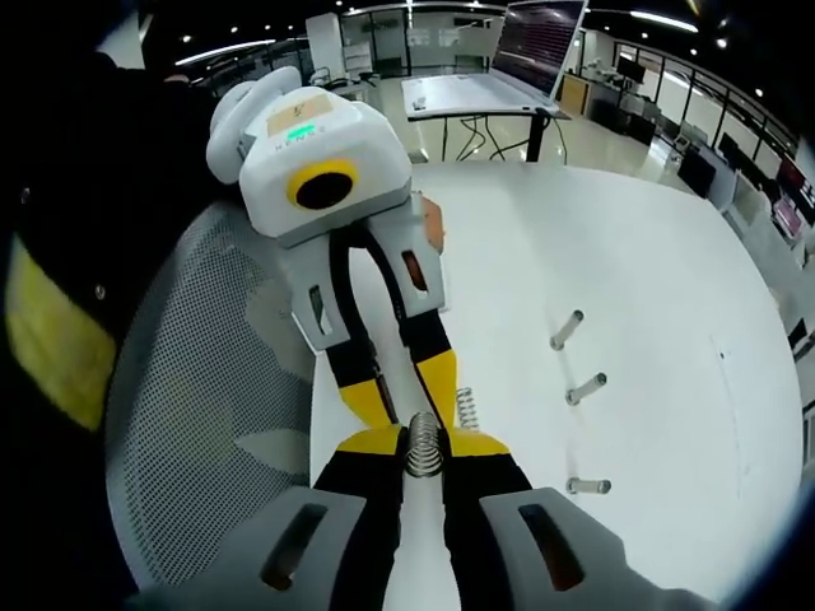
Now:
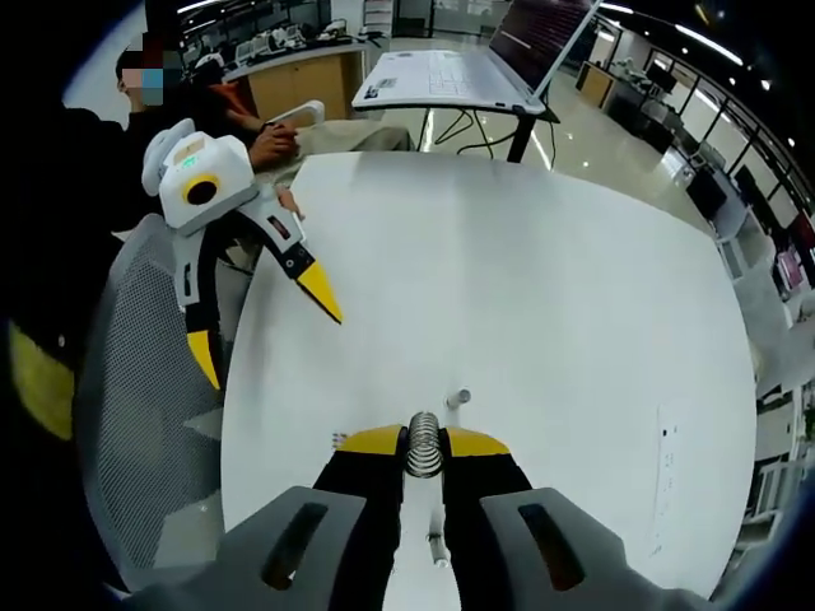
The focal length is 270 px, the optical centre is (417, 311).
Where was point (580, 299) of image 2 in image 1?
[624, 258]
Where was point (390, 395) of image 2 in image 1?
[500, 351]
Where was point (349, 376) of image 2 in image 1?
[457, 340]
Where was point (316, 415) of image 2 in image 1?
hidden
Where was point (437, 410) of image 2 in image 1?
[545, 357]
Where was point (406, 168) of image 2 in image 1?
[452, 175]
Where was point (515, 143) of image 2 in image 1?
[530, 146]
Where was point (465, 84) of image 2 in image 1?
[490, 97]
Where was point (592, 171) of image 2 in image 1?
hidden
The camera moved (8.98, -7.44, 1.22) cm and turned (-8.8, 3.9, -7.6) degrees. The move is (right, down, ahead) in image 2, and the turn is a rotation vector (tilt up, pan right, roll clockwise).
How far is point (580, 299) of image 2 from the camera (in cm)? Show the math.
Match in image 1: (624, 258)
Lens distortion: too large to triangulate
Depth by eye: about 31.6 cm
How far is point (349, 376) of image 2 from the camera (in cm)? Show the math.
Match in image 1: (457, 340)
Lens distortion: small
Corrected for the turn = (457, 340) rotated by (8.8, -3.9, 7.6) degrees = (437, 302)
Disparity in x = 437 - 349 = 88 px
Pixels from centre = 437 - 417 = 20 px
Depth = (focal length * move right - pixels from centre * move ahead) / disparity = (270 * 8.98 - 20 * 1.22) / 88 = (2424.6 - 24.4) / 88 = 2400.2 / 88 = 27.3 cm
